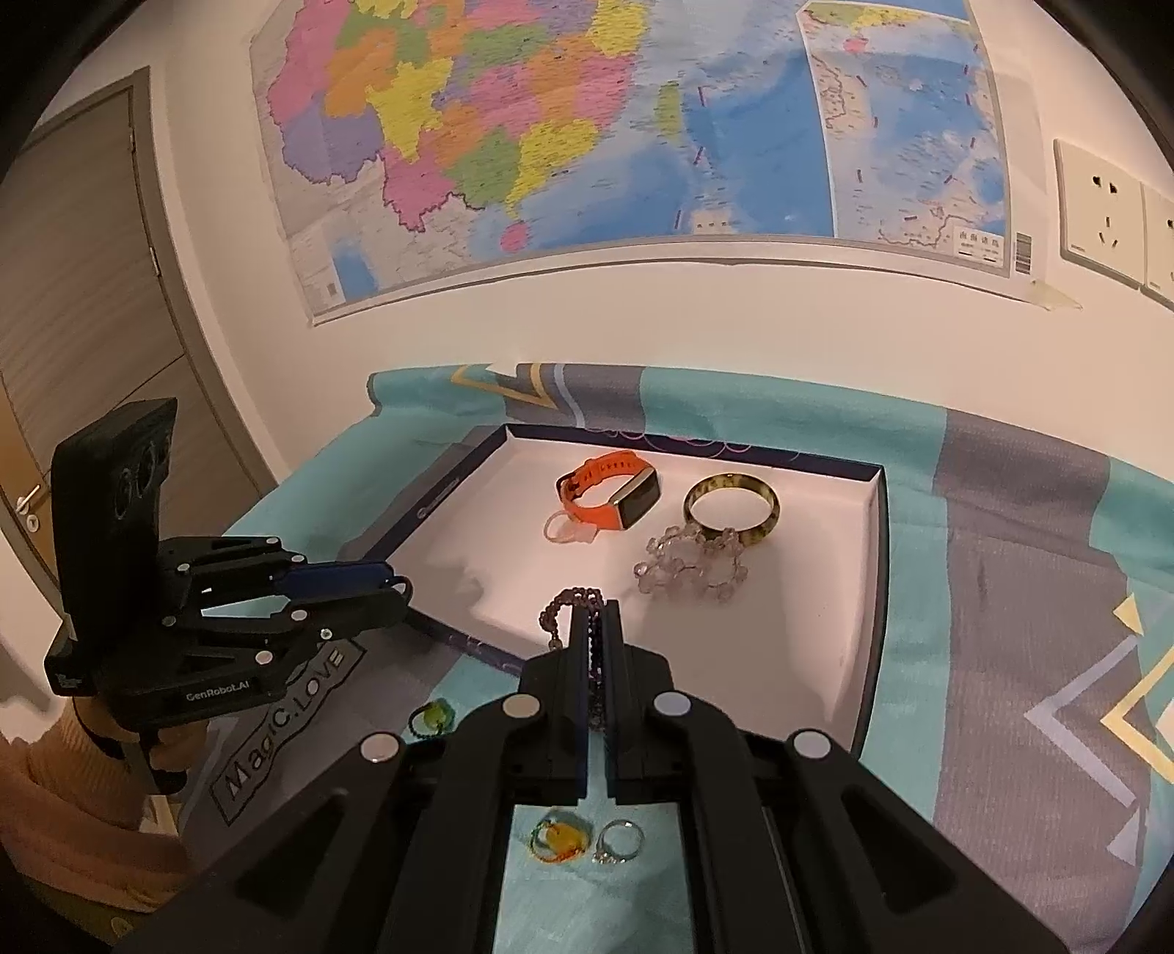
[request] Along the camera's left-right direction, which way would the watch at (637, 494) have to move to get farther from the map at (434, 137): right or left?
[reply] Right
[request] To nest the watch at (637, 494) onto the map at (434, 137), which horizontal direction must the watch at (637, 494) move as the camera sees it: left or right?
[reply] Left
